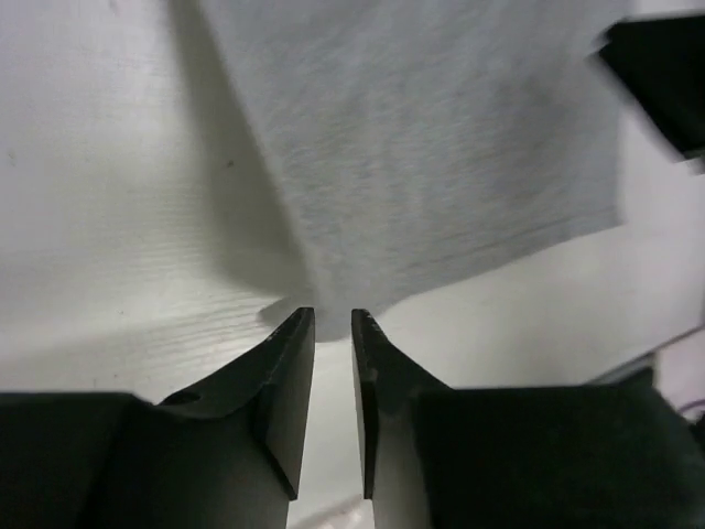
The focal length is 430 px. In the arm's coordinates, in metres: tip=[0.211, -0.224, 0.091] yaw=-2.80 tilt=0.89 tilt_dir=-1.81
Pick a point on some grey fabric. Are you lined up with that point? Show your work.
Grey fabric: at (436, 137)
Where the gripper would land if lowered vertically: (239, 279)
Gap right in the picture ≈ 0.134 m
Gap up in the picture ≈ 0.079 m
Picture right, in the arm's axes = (cos(yaw), sin(yaw)) = (cos(-2.80), sin(-2.80)) = (-0.942, -0.335)
Picture up, in the arm's axes = (-sin(yaw), cos(yaw)) = (0.335, -0.942)
Move = gap right × picture right + gap up × picture up = 0.134 × (-0.942, -0.335) + 0.079 × (0.335, -0.942) = (-0.100, -0.119) m
New position = tip + move = (0.211, -0.224) + (-0.100, -0.119) = (0.111, -0.343) m
Length of the move = √((-0.100)² + (-0.119)²) = 0.155 m
Lined up (within 0.02 m)? 0.155 ≥ 0.02, so no
